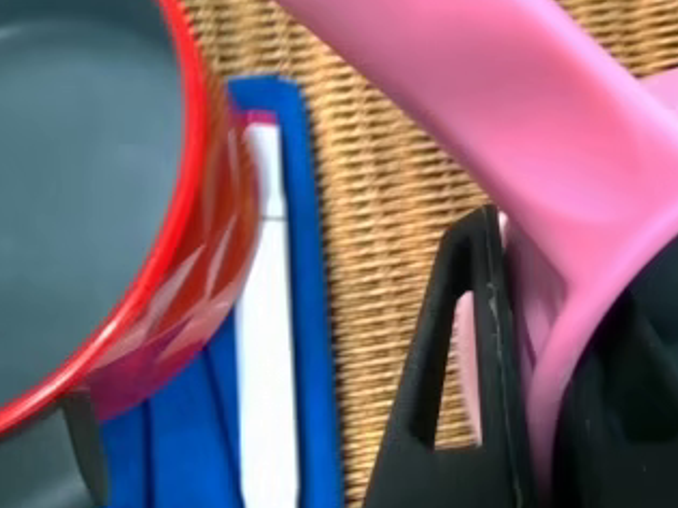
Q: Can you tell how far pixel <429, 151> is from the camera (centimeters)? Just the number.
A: 27.9
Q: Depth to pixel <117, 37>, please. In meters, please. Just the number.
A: 0.238
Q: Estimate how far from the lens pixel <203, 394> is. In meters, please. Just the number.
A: 0.226
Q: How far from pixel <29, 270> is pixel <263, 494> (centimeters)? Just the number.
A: 9.9
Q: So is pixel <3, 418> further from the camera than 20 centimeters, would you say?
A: No.
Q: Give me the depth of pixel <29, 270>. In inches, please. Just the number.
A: 9.0
